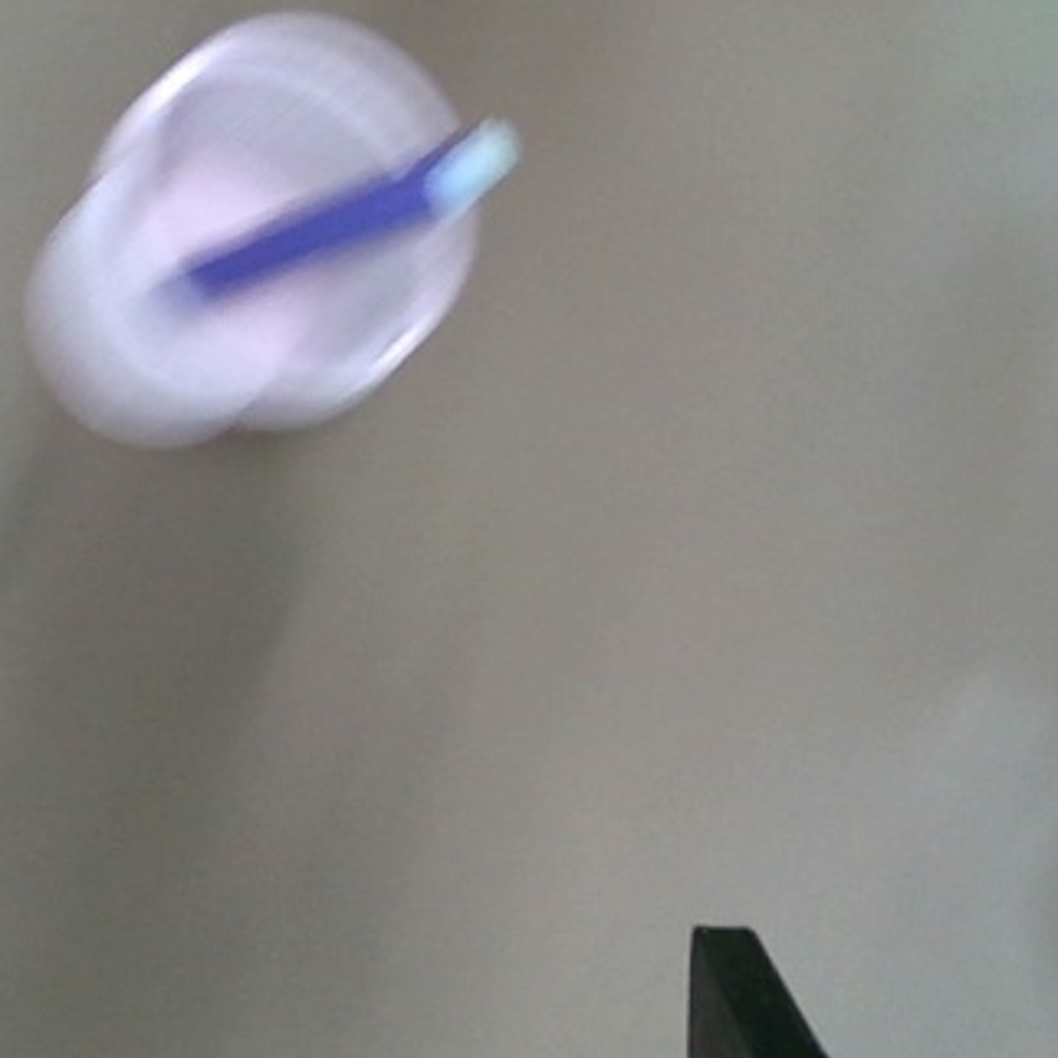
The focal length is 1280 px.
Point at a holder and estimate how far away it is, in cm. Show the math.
Location: (126, 313)
Opposite edges: (122, 117), (382, 377)
Size in the image = √((382 − 122)² + (377 − 117)²) = 368 px
Physical size ≈ 10.3 cm
Distance = focal length × physical size ÷ size in the image = 1280 × 10.3 ÷ 368 = 35.8 cm
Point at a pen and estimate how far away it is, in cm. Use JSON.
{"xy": [323, 225], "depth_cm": 33.8}
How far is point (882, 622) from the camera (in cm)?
52.1
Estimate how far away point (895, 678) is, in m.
0.52
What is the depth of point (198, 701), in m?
0.40
